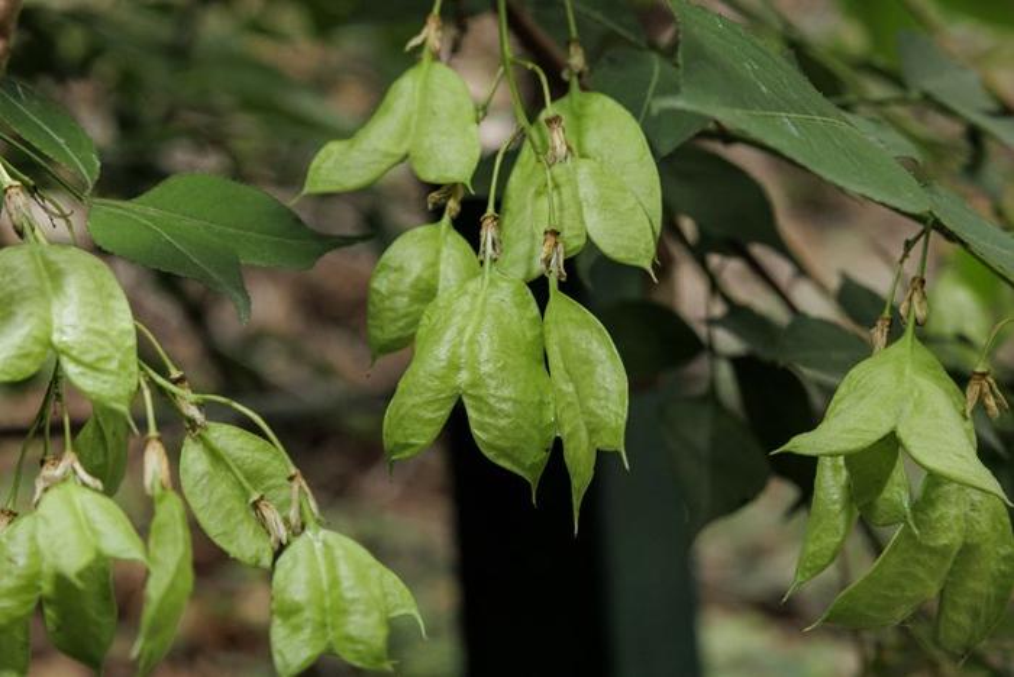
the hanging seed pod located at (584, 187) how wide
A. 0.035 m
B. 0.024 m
A.
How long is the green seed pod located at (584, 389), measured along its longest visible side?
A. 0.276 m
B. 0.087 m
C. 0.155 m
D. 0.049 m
D.
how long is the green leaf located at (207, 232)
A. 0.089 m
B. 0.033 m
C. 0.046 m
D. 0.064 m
D.
